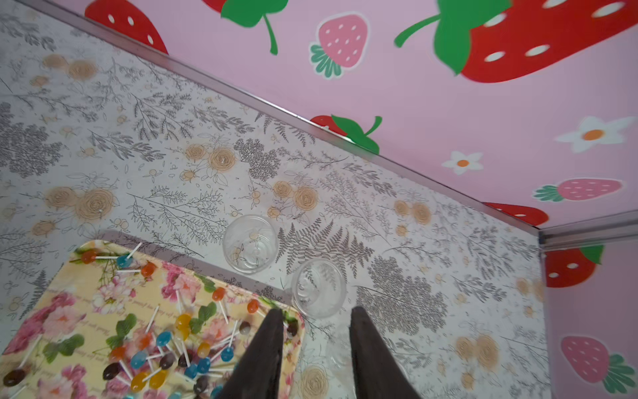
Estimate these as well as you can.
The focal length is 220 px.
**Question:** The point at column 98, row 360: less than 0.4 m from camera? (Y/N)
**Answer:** Y

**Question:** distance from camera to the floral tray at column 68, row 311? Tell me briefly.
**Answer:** It's roughly 0.259 m from the lens.

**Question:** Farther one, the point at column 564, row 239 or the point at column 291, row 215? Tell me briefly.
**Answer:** Probably the point at column 564, row 239.

